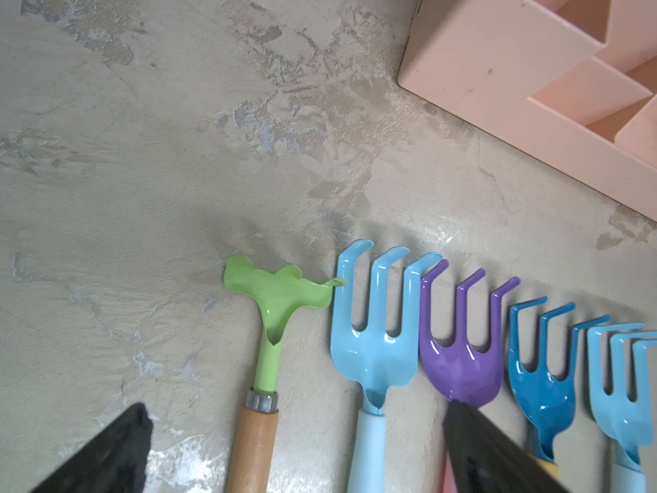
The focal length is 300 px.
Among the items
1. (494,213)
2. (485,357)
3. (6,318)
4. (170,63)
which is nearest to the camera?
(6,318)

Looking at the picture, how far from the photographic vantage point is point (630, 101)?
0.780ft

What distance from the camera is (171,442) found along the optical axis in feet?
0.552

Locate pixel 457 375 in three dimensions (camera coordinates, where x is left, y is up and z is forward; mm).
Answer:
(-90, -86, 225)

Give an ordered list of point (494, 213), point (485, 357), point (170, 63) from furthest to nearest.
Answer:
1. point (494, 213)
2. point (485, 357)
3. point (170, 63)

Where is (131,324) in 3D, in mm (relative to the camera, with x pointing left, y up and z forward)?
(118, -44, 172)

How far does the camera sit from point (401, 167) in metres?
0.245

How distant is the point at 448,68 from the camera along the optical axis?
222 millimetres

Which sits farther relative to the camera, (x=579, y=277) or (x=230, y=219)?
(x=579, y=277)

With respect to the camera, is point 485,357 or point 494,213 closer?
point 485,357

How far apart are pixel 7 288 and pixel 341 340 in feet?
0.648

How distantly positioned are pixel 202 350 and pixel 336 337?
86mm

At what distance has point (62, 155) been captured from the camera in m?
0.174

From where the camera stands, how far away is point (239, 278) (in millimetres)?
184

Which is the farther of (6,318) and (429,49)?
(429,49)

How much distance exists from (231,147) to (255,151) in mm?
17

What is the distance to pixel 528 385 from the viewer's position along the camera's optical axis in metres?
0.242

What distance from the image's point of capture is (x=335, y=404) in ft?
0.660

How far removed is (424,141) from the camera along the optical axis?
0.835ft

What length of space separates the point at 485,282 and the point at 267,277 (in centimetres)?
17.6

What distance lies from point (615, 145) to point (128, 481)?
34.0 cm

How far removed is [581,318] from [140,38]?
39.8 cm

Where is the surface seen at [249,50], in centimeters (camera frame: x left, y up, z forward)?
(6.0, 13.6, 22.2)
